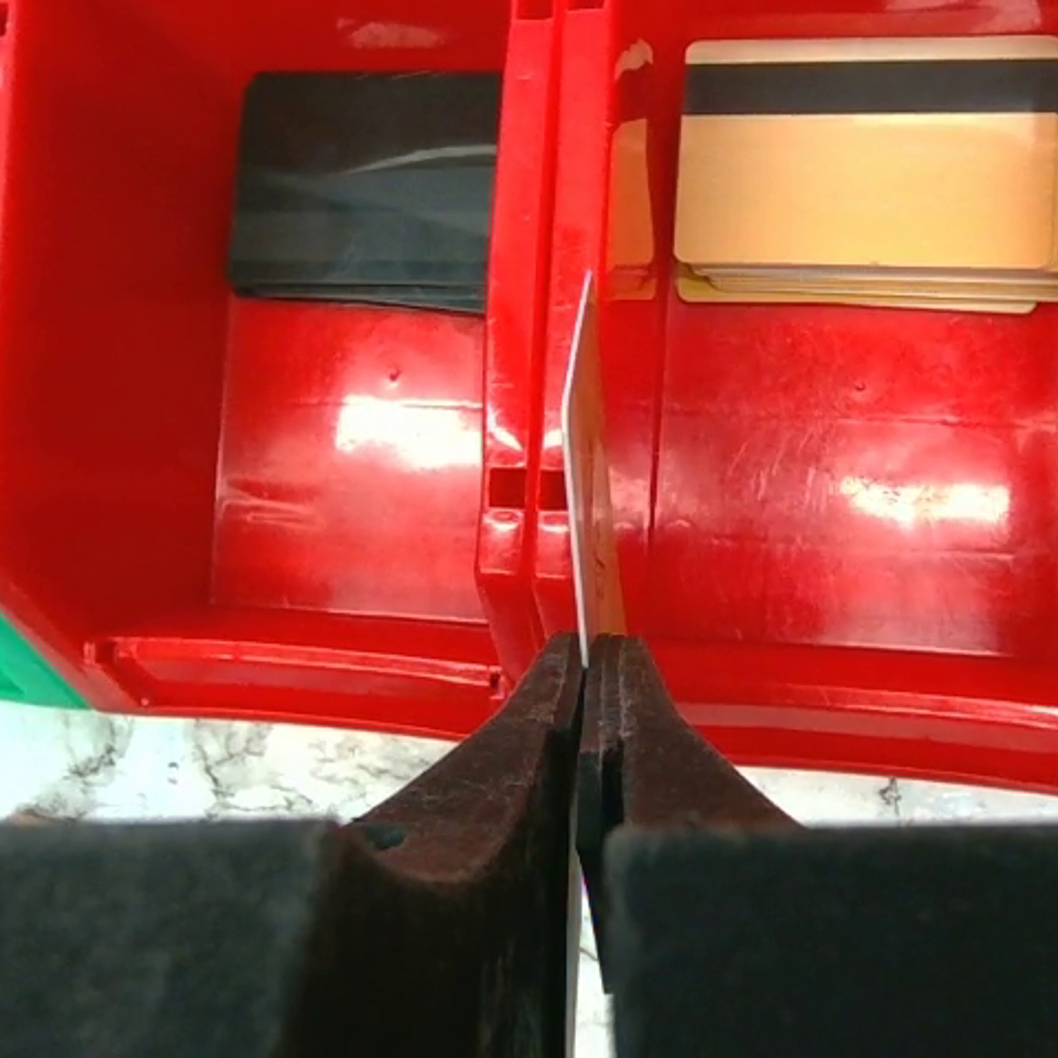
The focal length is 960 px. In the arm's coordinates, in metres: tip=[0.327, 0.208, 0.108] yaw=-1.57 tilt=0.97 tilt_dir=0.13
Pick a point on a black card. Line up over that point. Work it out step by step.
Black card: at (369, 188)
Spot straight below the gripper: (677, 636)
Error right in the picture ≈ -0.078 m
Error up in the picture ≈ 0.116 m
Picture right, in the arm's axes = (cos(yaw), sin(yaw)) = (cos(-1.57), sin(-1.57)) = (0.001, -1.000)
Picture up, in the arm's axes = (-sin(yaw), cos(yaw)) = (1.000, 0.001)
Move = error right * picture right + error up * picture up = -0.078 * (0.001, -1.000) + 0.116 * (1.000, 0.001) = (0.116, 0.078) m
Goal = tip + move = (0.327, 0.208) + (0.116, 0.078) = (0.443, 0.286) m
Distance to move = sqrt(0.116^2 + 0.078^2) = 0.140 m
Lined up already (within 0.02 m)? 0.140 >= 0.02, so no
